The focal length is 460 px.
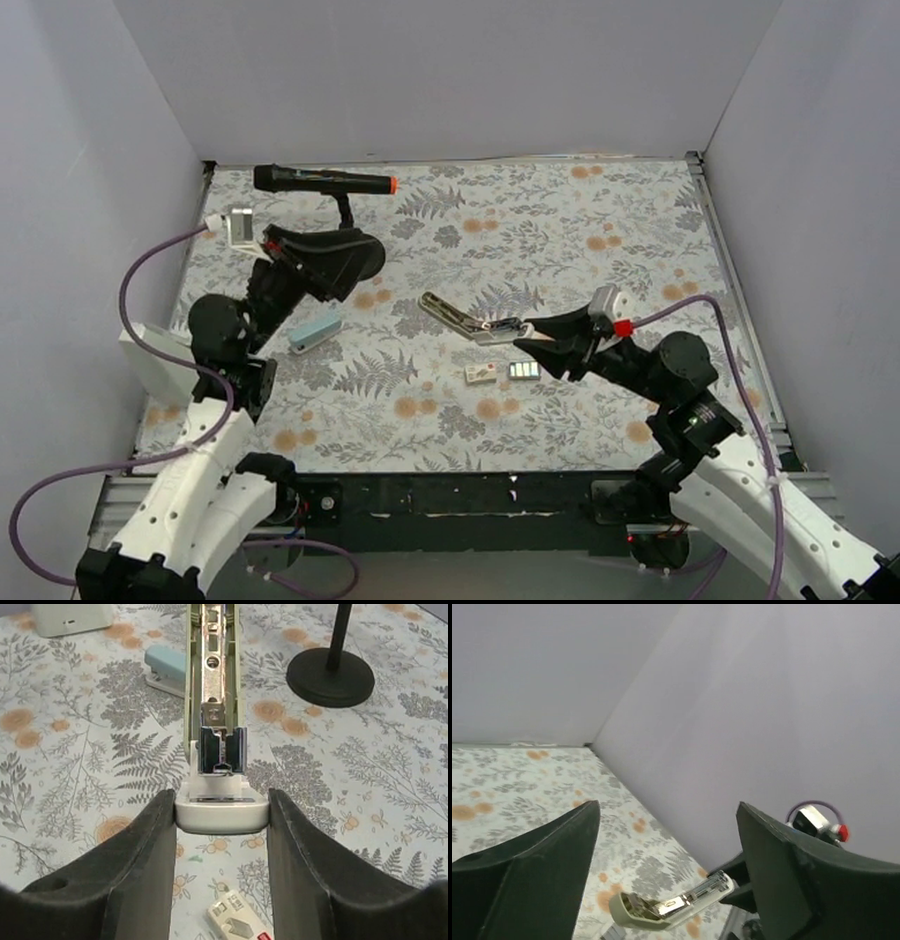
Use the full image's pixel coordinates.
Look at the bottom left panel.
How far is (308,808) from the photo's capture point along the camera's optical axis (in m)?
0.457

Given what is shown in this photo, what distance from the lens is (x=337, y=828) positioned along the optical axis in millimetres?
441

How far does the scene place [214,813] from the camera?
126mm

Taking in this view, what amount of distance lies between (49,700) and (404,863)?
444 mm

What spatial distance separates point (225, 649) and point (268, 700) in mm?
426

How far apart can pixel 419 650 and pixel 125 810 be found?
48.1 cm

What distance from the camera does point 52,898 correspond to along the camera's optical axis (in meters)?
0.033

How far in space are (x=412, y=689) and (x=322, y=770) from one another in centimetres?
20.0

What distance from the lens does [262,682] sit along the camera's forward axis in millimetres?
591

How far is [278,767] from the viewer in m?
0.492

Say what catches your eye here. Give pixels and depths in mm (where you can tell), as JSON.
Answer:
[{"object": "round-based stand", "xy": [331, 677], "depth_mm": 574}, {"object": "box", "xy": [239, 924]}]

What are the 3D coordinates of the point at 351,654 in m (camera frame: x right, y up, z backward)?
(0.174, 0.161, -0.607)

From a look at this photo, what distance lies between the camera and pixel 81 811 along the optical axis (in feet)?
1.475

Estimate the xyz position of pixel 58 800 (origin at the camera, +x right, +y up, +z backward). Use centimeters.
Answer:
(-16.6, -2.8, -45.8)

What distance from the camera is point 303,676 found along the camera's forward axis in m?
0.577

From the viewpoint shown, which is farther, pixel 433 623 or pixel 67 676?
pixel 433 623

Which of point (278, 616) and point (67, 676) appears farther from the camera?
point (278, 616)

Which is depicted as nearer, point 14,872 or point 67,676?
point 14,872
